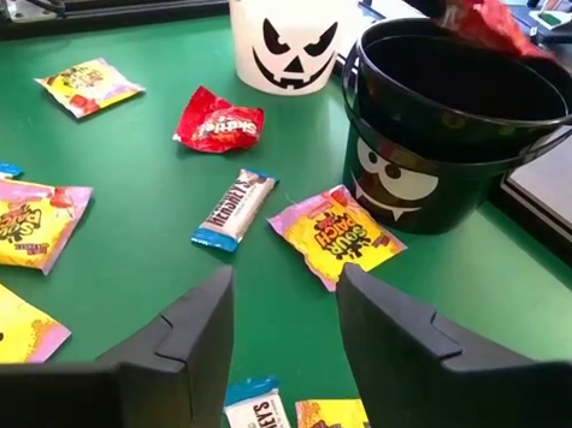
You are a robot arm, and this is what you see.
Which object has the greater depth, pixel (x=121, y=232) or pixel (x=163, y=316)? pixel (x=121, y=232)
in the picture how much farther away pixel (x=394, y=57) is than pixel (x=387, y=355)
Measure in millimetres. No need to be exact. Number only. 250
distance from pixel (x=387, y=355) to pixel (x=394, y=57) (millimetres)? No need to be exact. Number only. 302
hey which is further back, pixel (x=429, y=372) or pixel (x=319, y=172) pixel (x=319, y=172)
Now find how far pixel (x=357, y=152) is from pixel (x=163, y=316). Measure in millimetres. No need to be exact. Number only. 251
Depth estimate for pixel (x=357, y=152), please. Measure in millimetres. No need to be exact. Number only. 301
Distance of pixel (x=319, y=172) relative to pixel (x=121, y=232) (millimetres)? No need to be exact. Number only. 176
